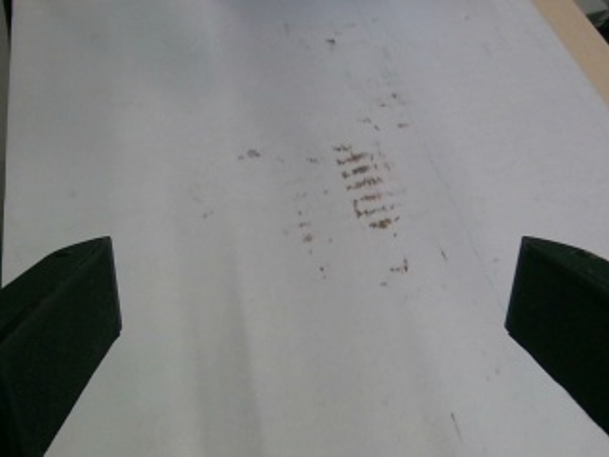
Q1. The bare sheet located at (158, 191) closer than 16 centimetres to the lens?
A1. No.

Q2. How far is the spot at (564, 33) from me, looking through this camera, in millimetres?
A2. Looks like 441 millimetres.

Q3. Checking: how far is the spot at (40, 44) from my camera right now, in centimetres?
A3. 30.0 centimetres, roughly.

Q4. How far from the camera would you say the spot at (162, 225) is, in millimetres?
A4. About 258 millimetres.

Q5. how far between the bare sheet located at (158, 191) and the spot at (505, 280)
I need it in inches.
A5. roughly 9.5 inches

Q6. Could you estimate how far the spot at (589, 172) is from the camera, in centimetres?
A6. Roughly 35.6 centimetres from the viewpoint.

